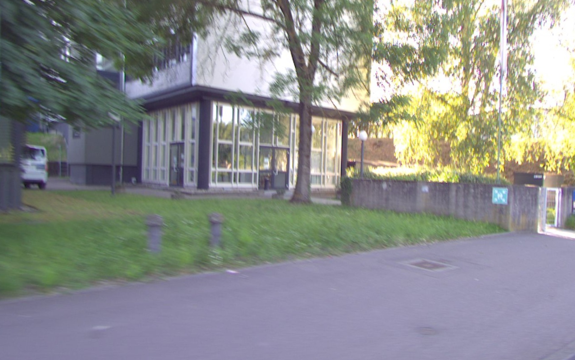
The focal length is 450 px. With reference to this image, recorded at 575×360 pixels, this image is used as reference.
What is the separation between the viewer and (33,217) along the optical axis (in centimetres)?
854

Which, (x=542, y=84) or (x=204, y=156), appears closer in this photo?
(x=204, y=156)

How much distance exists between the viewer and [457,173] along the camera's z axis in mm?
18834

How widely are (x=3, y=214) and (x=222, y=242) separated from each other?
512 cm

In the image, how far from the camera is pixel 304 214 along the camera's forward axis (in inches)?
439

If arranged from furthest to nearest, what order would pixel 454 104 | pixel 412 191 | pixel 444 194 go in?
pixel 454 104 > pixel 412 191 > pixel 444 194

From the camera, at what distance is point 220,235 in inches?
272

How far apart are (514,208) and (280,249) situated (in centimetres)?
763

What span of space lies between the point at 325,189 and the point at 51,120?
64.3 ft

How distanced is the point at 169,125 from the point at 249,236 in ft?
79.0

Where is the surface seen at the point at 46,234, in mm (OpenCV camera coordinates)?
(-3553, 769, 6710)

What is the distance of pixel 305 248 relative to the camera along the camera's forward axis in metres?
7.44

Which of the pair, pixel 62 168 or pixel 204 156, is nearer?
pixel 204 156

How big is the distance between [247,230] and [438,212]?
7.56 m

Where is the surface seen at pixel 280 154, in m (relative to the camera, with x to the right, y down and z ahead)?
(-0.40, -1.45, 26.61)

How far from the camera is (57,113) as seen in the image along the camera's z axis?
6824 mm

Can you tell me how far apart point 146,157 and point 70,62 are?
22.1 meters

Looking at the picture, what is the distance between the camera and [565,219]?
1412 centimetres

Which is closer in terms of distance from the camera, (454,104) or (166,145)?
(454,104)

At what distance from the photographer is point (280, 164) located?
26559 mm

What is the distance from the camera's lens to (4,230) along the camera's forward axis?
708cm

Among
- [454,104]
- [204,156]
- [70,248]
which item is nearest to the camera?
[70,248]

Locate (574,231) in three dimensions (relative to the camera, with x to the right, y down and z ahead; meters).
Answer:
(8.44, 1.45, 12.87)
